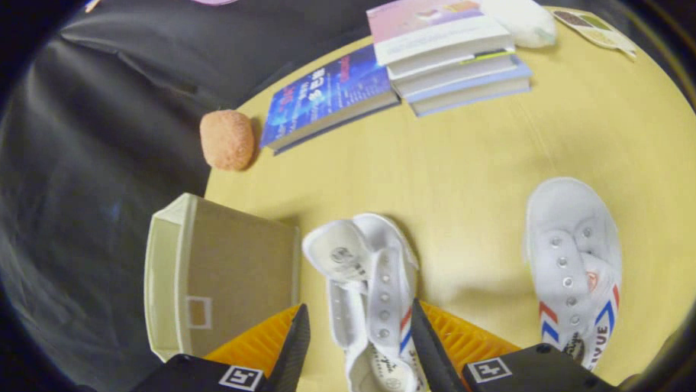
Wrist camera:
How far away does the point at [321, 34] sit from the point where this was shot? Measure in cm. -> 56.2 centimeters
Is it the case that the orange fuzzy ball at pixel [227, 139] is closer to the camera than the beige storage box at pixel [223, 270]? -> no
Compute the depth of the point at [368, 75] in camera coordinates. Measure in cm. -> 35.7 centimeters
